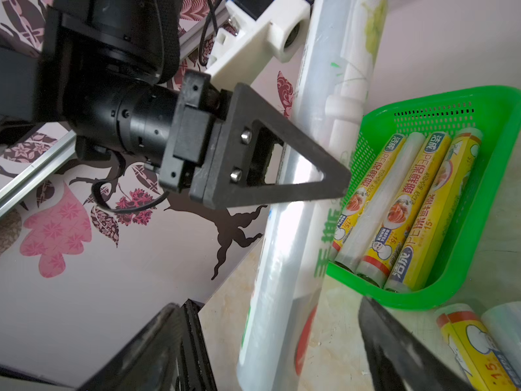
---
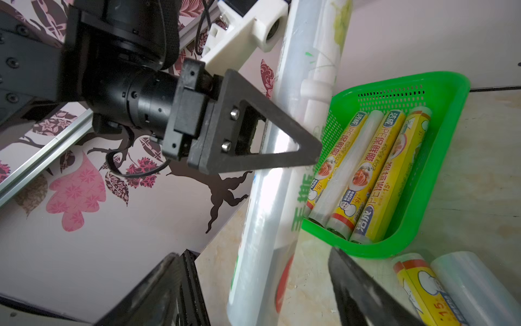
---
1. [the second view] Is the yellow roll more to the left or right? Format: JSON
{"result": "right"}
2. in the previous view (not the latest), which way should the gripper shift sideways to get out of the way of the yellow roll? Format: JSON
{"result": "left"}
